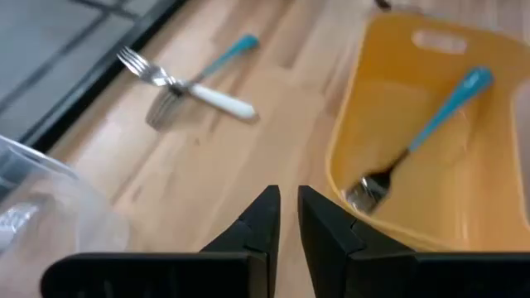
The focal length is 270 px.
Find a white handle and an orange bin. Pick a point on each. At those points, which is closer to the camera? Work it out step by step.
White handle: pixel (221, 100), depth ≈ 28.5 cm
Orange bin: pixel (455, 207), depth ≈ 23.3 cm
Compare the depths: 23.3 < 28.5
Answer: orange bin
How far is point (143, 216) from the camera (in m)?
0.23
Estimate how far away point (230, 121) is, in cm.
28.2
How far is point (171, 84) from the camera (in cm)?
30.6
